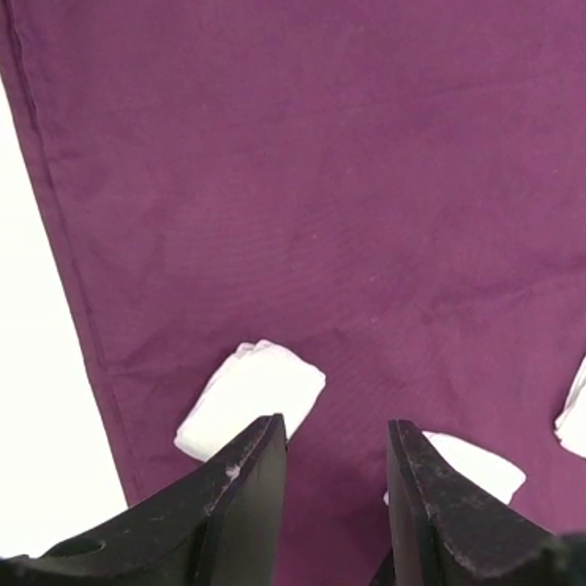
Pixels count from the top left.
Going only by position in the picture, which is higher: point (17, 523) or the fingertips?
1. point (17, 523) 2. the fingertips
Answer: 2.
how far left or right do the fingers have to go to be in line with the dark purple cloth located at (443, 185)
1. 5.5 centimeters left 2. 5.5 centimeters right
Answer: 2.
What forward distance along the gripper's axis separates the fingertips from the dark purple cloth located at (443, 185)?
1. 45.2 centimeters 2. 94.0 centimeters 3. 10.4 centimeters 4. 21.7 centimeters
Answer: 4.
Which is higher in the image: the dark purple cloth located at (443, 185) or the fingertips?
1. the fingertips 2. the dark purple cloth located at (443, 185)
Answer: 2.
